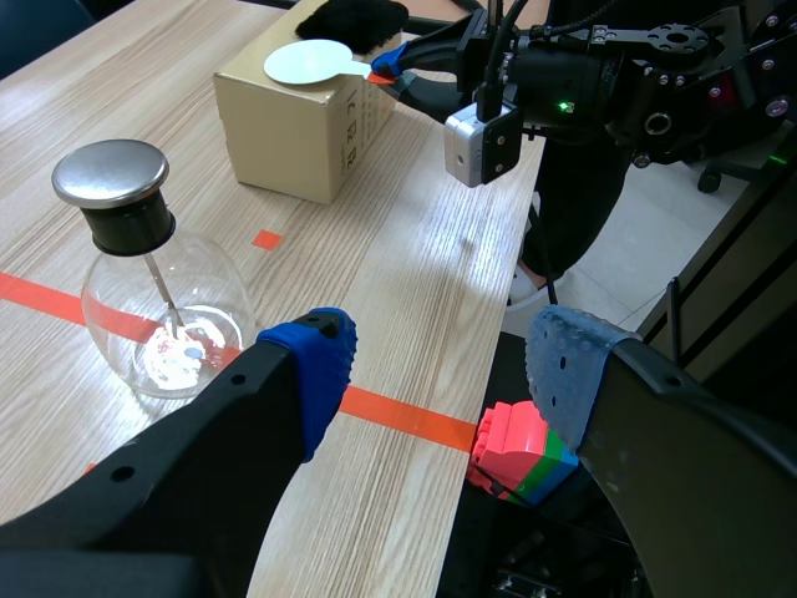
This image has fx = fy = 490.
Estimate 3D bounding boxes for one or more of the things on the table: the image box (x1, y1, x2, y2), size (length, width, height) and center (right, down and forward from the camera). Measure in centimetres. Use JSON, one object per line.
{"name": "glass jar", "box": [52, 140, 257, 399], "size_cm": [7.7, 6.8, 15.3], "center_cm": [-13.4, -0.1, 27.9]}

